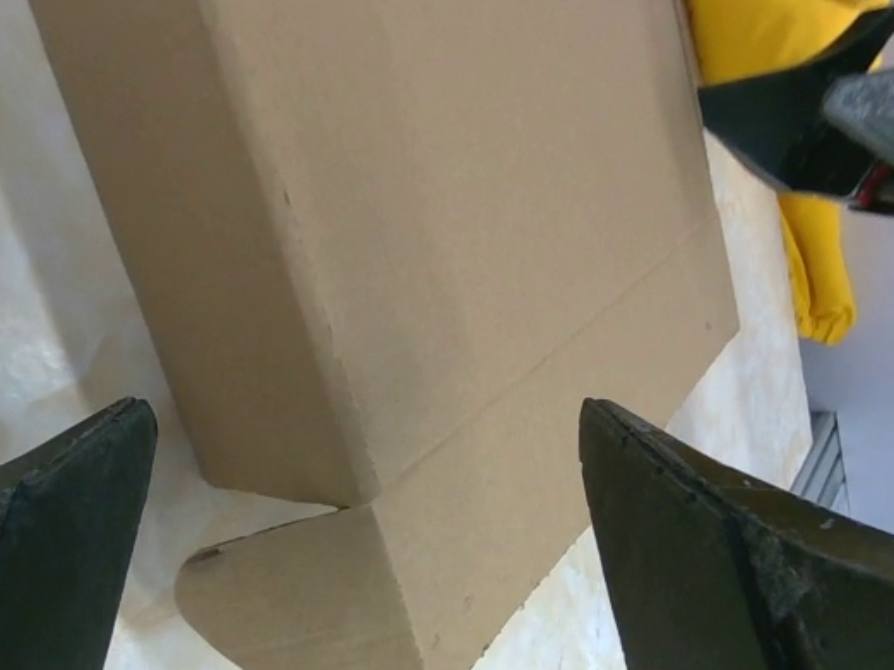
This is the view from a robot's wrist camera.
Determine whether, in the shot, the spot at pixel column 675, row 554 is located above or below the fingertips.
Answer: below
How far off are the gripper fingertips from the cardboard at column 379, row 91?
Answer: 79 millimetres
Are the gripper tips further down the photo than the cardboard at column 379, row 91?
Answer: yes
